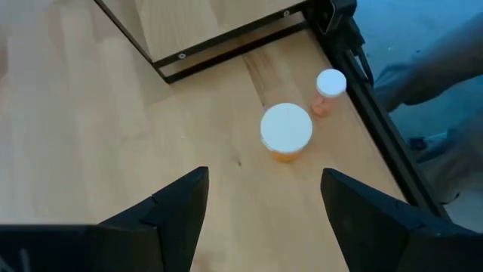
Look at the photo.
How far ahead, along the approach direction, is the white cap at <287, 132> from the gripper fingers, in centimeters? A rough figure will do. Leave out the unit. 10
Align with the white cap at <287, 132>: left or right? right
